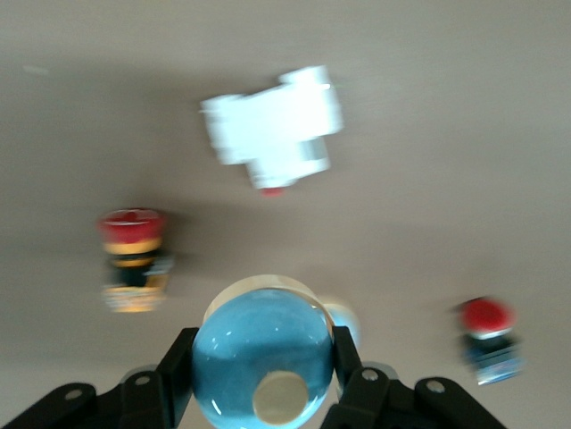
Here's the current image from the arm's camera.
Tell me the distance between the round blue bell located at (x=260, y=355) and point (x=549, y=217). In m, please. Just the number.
0.304
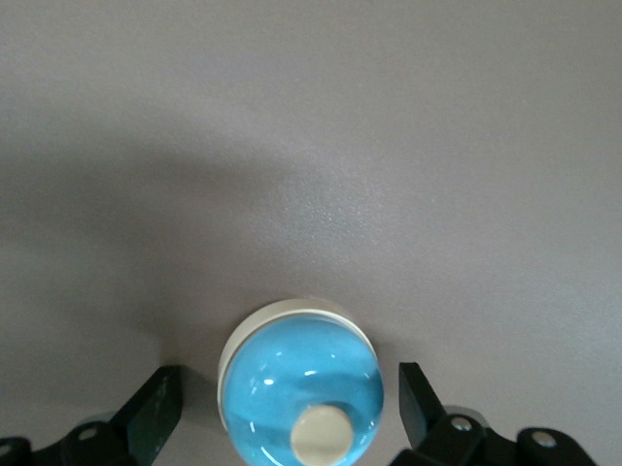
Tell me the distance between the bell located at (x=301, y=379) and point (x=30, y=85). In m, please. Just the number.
0.130
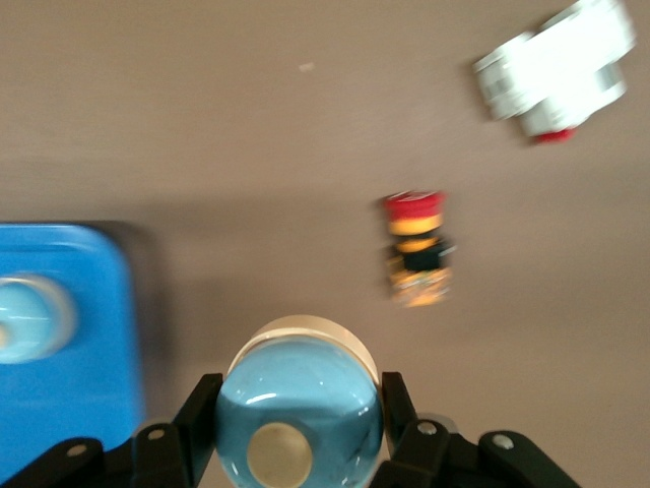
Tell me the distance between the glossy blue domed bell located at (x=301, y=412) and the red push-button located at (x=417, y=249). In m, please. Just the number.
0.175
